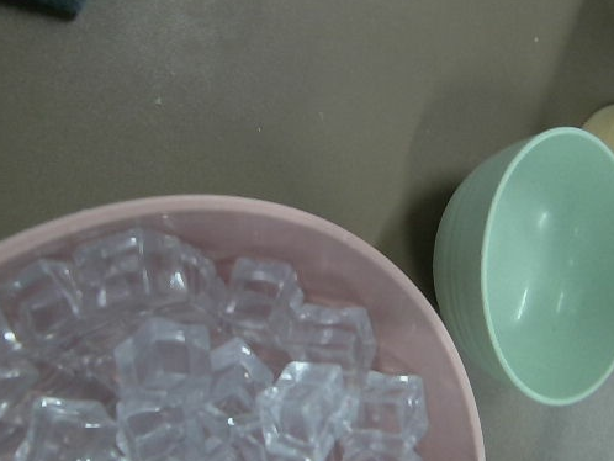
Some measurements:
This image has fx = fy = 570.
> Need the farther of the surface at (52, 287) and the surface at (429, 233) from the camera. Reply in plain English.
The surface at (429, 233) is the farther one.
> Is the surface at (566, 134) set back farther from the camera than the surface at (36, 111)? Write 1 for yes and 0 for no.
1
> Estimate how far from the lens the surface at (577, 340) is. Reply in plain English.
Roughly 32.1 centimeters.
> distance from the surface at (599, 165) to the surface at (52, 287)? Reply in plain English.
They're about 27.7 centimeters apart.
> Find the distance between the surface at (439, 88) and the camera. Reply in plain English.
I'd estimate 31.5 centimeters.
> I'd like the distance from the camera to the surface at (599, 165). Reply in plain English.
That's 30.7 centimeters.
